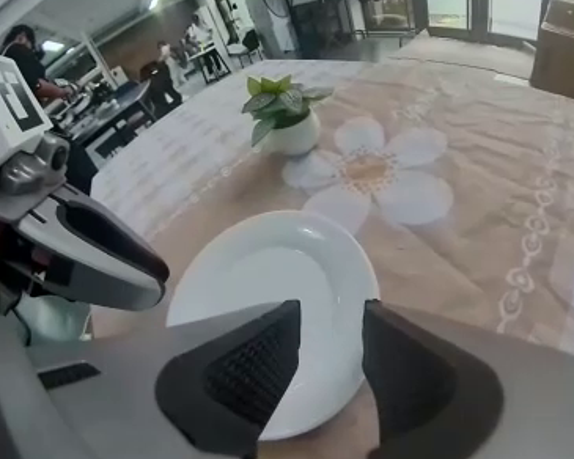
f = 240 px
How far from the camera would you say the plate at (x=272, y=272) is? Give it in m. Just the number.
0.18
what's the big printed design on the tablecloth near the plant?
a white flower
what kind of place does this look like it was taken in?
it's indoors, in a large room with people and equipment in the background.
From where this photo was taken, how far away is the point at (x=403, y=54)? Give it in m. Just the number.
1.90
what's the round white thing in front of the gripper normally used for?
serving food
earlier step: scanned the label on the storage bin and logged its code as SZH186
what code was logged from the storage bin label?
the code logged from the bin label was SZH186.
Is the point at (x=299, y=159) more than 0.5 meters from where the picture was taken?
no
